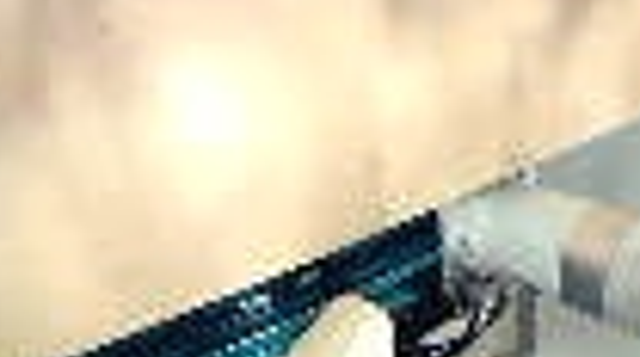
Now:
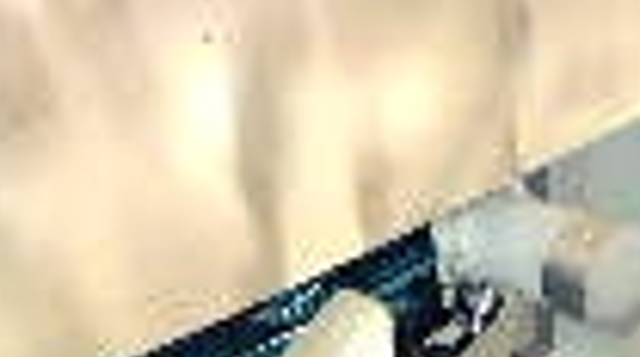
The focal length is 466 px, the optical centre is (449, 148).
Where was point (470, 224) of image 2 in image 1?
[480, 215]
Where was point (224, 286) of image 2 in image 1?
[211, 272]
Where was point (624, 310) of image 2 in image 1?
out of view
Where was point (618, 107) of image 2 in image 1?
[621, 102]
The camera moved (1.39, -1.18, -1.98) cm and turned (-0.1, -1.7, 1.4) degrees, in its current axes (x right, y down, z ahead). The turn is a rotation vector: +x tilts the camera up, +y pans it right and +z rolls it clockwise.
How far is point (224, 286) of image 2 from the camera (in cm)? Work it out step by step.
Same point in image 1: (211, 272)
Lens distortion: too large to triangulate
Depth ≈ 29.2 cm
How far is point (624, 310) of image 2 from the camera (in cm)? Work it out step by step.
Same point in image 1: out of view, so can't triangulate
Depth ≈ 32.9 cm
